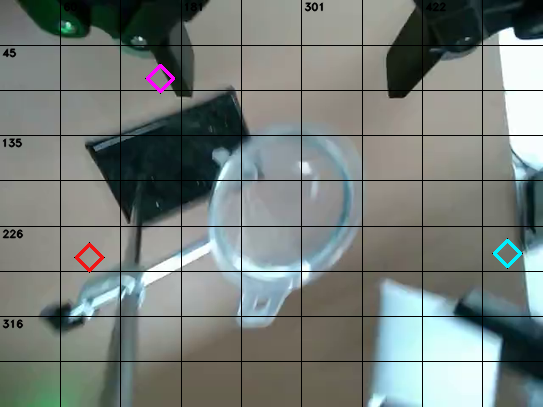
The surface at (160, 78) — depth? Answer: Around 43 cm.
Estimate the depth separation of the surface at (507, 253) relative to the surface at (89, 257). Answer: Around 28 cm.
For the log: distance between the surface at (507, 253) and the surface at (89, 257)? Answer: Around 83 cm.
